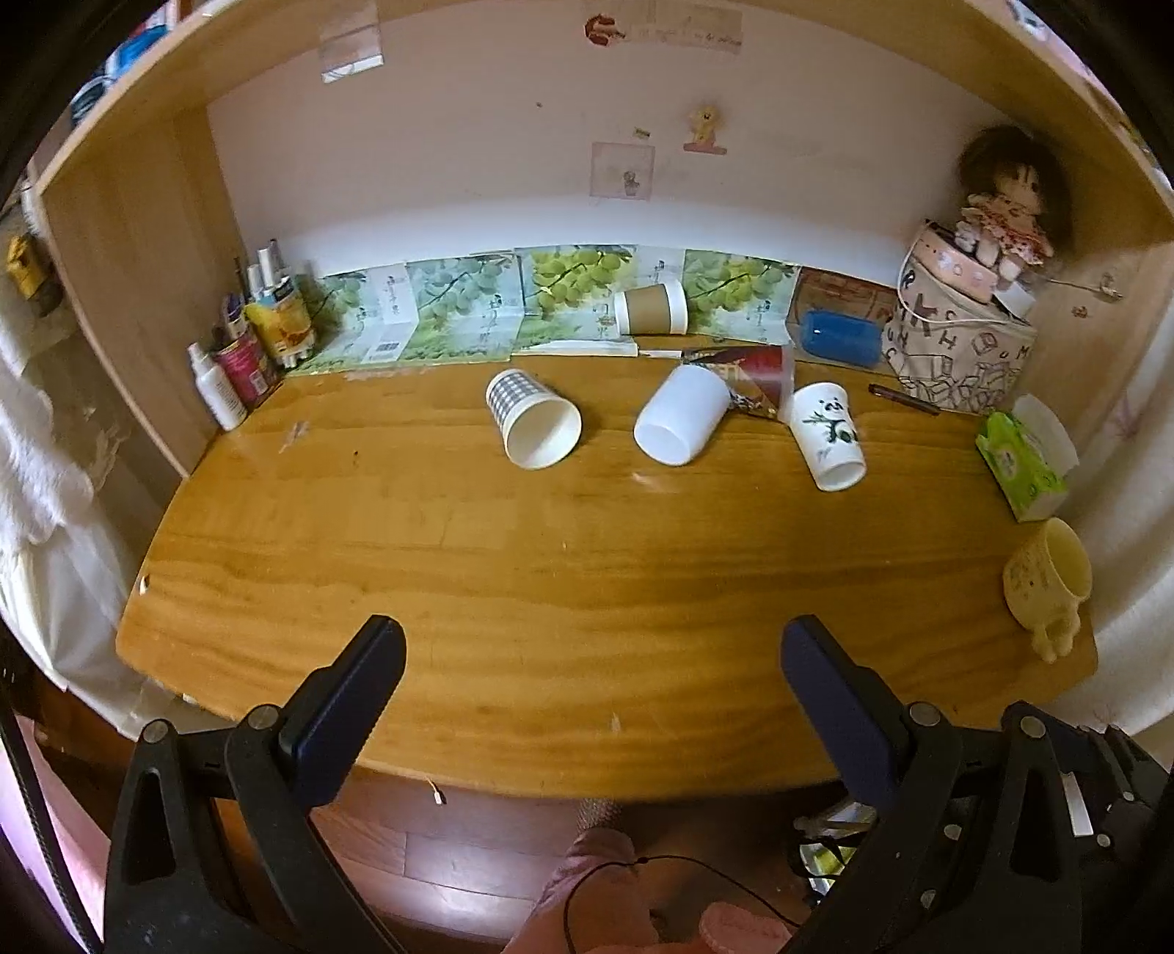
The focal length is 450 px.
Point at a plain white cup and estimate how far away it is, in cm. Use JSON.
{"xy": [674, 425], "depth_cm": 37.8}
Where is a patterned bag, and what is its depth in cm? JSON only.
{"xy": [955, 352], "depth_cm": 40.2}
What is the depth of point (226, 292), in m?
0.43
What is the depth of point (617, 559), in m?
0.35
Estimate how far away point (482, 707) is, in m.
0.28
